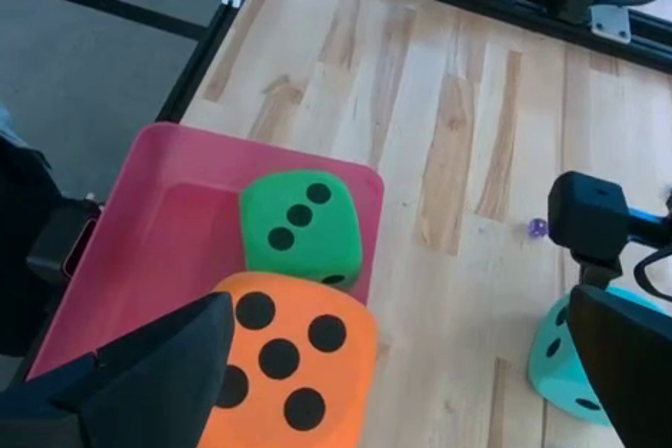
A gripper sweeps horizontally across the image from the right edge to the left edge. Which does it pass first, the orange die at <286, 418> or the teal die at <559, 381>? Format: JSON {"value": "the teal die"}
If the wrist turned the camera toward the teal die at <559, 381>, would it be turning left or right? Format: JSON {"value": "right"}
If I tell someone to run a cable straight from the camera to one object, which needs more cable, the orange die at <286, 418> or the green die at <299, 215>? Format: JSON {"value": "the green die"}
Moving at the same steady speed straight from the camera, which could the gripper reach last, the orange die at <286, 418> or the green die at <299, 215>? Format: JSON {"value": "the green die"}
